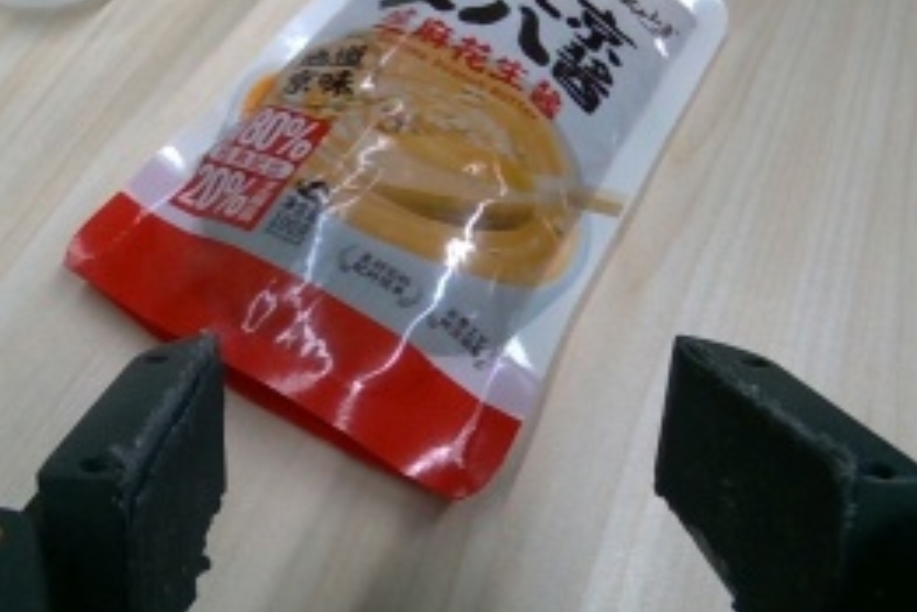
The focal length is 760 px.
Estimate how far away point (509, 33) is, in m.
0.170
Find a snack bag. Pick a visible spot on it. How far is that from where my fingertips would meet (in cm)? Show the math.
Where the fingertips would meet: at (442, 393), depth ~ 11.4 cm
Snack bag: at (369, 225), depth ~ 14.4 cm
Ahead = object depth - fingertip depth = 14.4 - 11.4 = 3.0 cm
Right of the fingertips ~ -1.1 cm
Down from the fingertips ~ -3.0 cm
Distance = sqrt(ahead**2 + right**2 + down**2) = sqrt(3.0**2 + (-1.1)**2 + (-3.0)**2) = 4.4 cm
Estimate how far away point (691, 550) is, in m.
0.144
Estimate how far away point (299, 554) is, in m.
0.136
